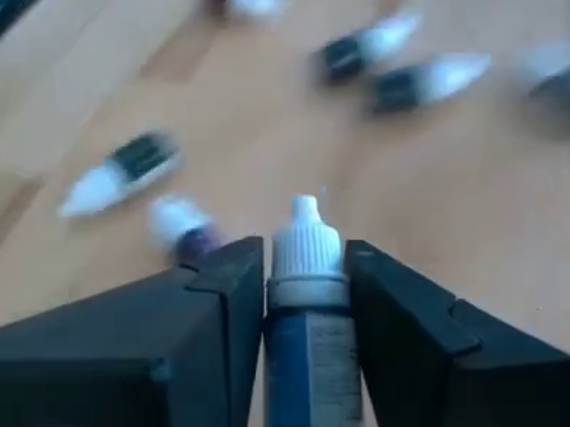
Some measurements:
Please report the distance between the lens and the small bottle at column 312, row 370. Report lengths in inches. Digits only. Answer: 3.3
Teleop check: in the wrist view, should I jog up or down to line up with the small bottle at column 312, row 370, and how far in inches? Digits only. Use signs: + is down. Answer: +0.2
